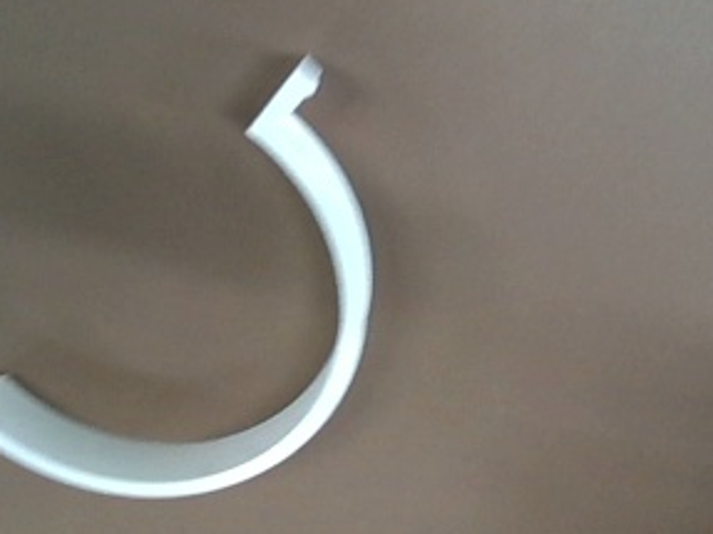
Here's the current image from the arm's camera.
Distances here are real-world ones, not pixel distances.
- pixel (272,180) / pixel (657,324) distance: 0.15 metres.
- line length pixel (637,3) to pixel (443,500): 0.20 metres.
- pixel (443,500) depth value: 0.38 metres.
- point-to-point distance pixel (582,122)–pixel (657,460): 0.14 metres.
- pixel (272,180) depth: 0.33 metres.
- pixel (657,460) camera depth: 0.36 metres.
